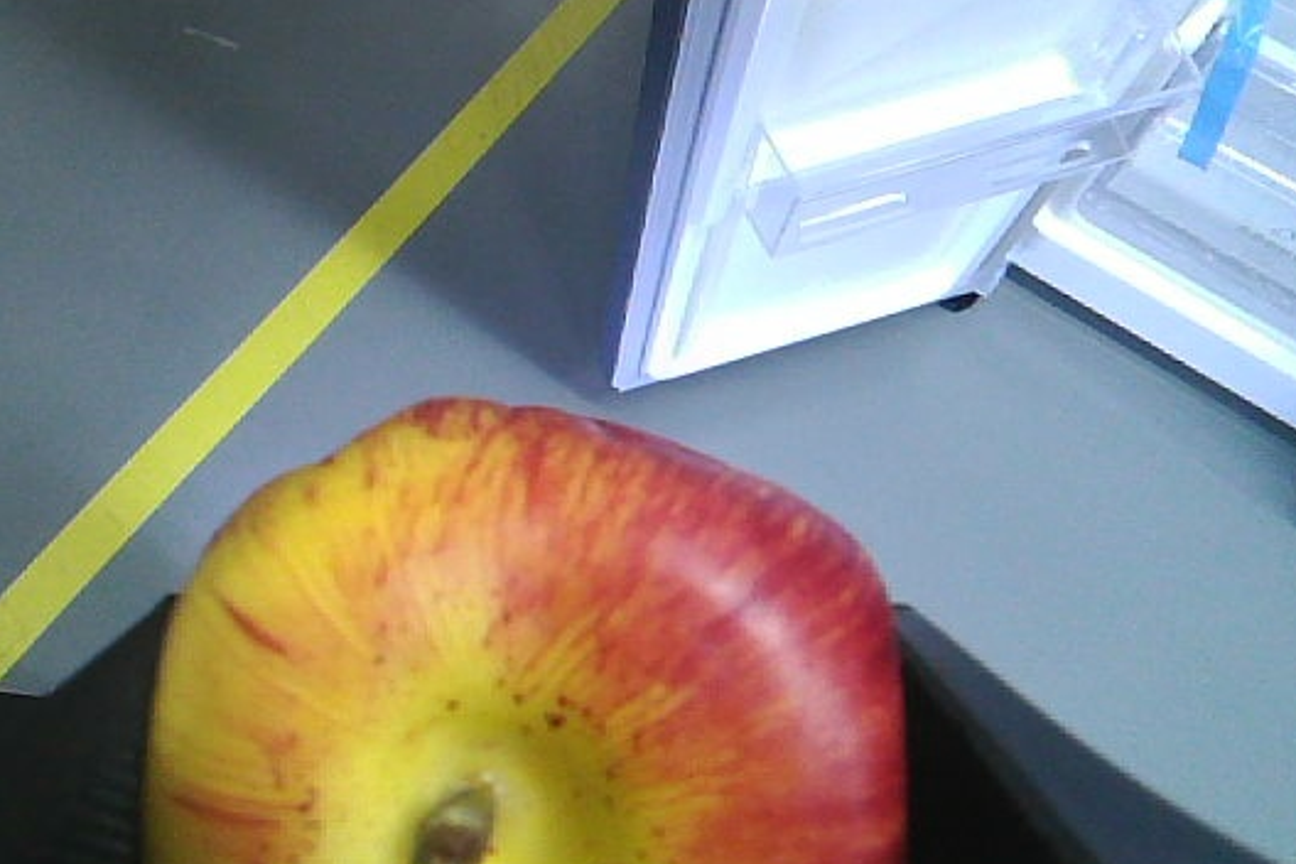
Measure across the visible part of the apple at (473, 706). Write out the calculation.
Actual span ≈ 6.1 cm
Edges: (155, 706), (899, 706)
Apparent span = 899 − 155 = 744 px
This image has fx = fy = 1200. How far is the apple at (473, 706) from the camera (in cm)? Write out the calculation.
Depth = focal length × actual span ÷ apparent span = 1200 × 6.1 ÷ 744 = 9.8 cm
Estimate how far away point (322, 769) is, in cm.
9.4
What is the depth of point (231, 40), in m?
1.38
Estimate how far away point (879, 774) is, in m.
0.10
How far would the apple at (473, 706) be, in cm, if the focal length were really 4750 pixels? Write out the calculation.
Depth = focal length × actual span ÷ apparent span = 4750 × 6.1 ÷ 744 = 38.9 cm
